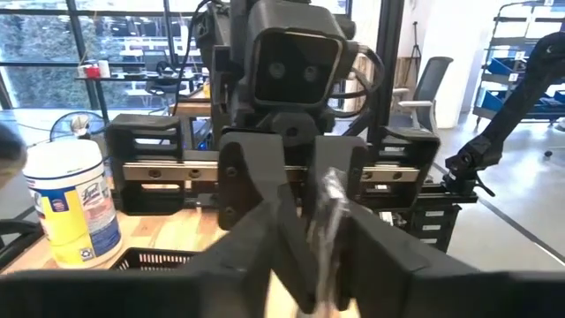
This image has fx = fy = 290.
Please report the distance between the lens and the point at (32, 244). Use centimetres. 56.9 centimetres
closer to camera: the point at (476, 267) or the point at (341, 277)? the point at (341, 277)
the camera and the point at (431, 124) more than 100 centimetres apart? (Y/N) Y
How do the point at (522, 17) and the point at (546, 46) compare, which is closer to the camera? the point at (546, 46)
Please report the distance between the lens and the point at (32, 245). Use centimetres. 56.6 centimetres
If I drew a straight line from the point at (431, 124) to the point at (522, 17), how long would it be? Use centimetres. 299.8 centimetres
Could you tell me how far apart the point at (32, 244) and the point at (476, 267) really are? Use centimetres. 204.9 centimetres
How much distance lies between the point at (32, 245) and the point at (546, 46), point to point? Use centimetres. 108.9 centimetres
